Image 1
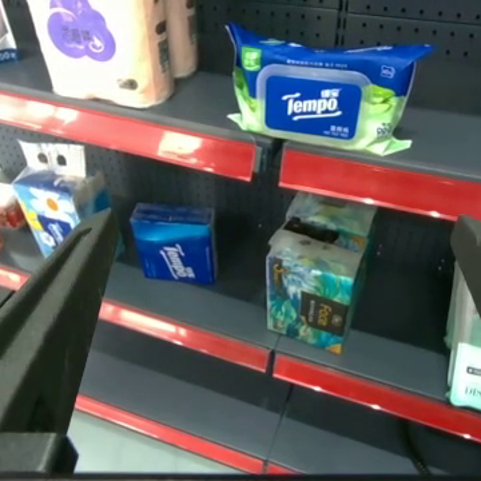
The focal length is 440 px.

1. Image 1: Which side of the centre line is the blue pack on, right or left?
right
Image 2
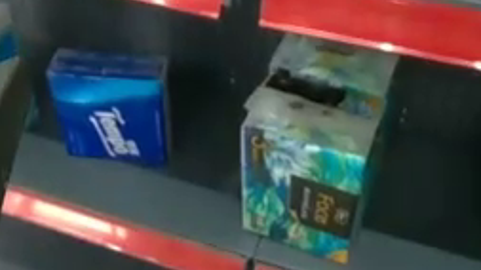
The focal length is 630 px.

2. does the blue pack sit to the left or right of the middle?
left
